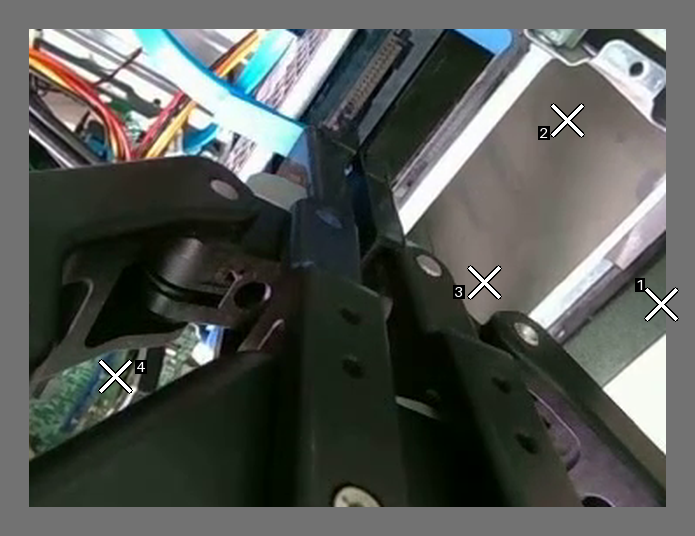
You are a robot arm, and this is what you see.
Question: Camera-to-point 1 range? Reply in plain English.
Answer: Roughly 17.0 centimetres.

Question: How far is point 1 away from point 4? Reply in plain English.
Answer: 25.0 centimetres or so.

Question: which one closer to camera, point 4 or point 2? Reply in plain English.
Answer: I'd say point 2.

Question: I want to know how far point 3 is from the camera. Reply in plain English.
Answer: Close to 25.7 centimetres.

